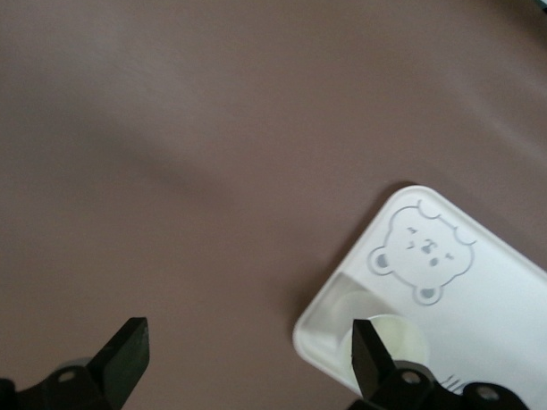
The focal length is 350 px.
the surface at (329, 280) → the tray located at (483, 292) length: 17.0 cm.
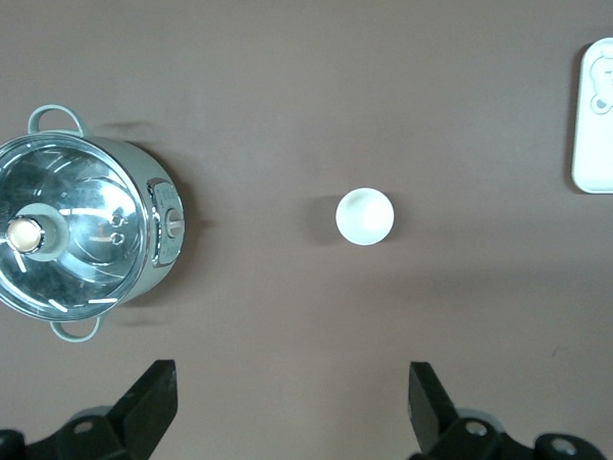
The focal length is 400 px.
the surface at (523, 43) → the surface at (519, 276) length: 34.9 cm.
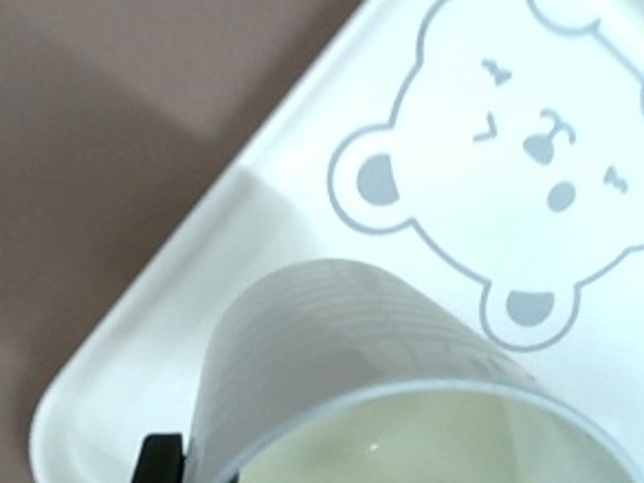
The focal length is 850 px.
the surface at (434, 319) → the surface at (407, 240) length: 6.9 cm.
